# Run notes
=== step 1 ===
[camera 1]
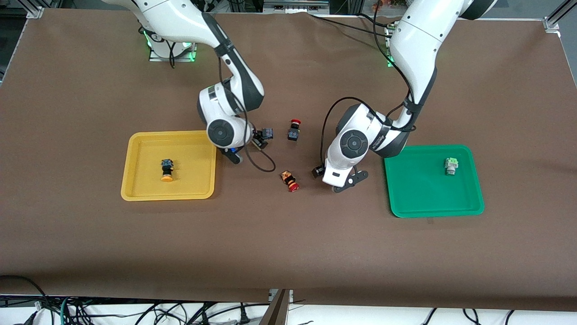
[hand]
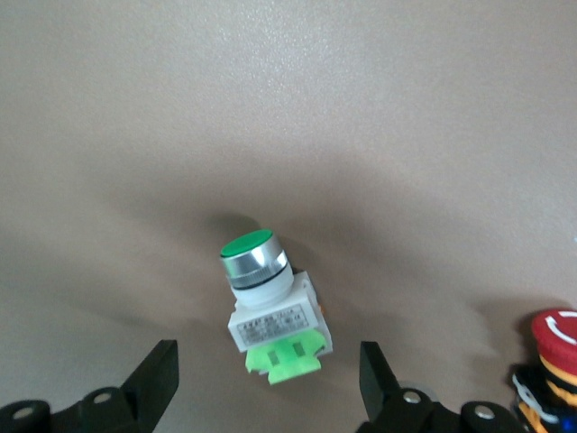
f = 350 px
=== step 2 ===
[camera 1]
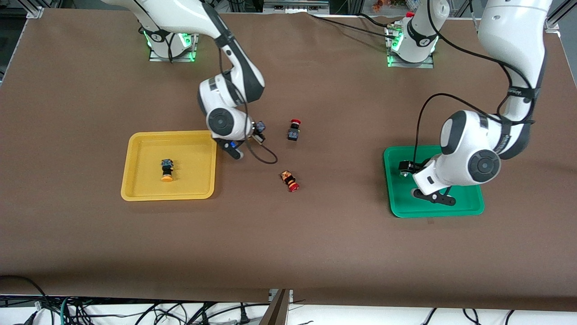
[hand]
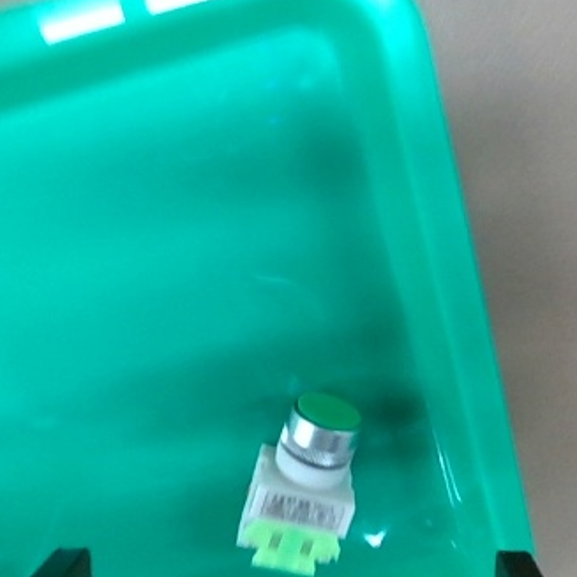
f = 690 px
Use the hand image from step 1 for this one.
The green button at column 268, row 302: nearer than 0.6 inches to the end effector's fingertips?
No.
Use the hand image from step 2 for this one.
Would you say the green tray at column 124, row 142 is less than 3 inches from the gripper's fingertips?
No.
